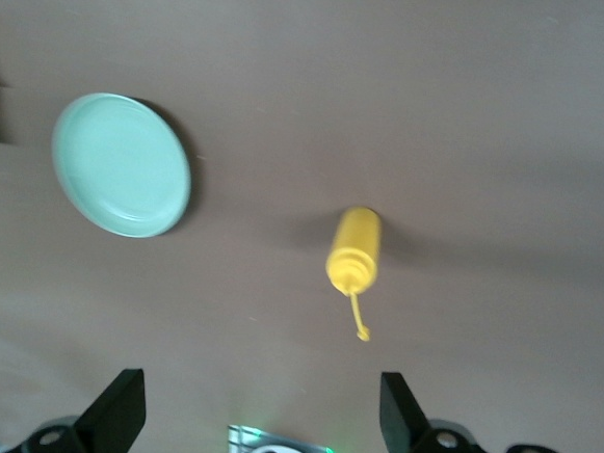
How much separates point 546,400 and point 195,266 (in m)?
0.54

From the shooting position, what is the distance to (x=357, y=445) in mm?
676

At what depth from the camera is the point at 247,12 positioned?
0.46 m

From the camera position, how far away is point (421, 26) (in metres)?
0.43

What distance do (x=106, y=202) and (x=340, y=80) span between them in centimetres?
37.8

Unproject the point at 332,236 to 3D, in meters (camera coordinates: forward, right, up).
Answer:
(0.541, 0.040, -0.013)

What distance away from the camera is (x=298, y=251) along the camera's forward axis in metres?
0.56

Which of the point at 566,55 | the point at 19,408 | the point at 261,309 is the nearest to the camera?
the point at 566,55

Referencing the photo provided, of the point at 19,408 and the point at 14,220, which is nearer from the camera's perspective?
the point at 14,220

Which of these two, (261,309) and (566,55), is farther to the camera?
(261,309)

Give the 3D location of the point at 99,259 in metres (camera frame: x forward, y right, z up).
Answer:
(0.638, -0.327, -0.053)

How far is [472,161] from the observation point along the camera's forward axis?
0.47 meters

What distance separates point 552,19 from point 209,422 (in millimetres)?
778

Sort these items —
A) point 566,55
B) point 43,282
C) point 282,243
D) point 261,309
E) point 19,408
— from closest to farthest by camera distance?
point 566,55, point 282,243, point 261,309, point 43,282, point 19,408

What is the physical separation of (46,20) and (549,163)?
638 mm

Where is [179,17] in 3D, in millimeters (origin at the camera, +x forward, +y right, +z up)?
(475, -146, 248)

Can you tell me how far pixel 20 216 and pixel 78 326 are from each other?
21.6cm

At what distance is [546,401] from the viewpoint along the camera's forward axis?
57.0cm

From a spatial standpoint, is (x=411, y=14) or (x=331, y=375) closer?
(x=411, y=14)

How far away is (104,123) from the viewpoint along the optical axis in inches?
21.19

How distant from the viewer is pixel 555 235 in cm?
48.2

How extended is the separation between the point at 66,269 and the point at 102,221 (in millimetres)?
150

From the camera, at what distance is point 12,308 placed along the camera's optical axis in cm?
72.3
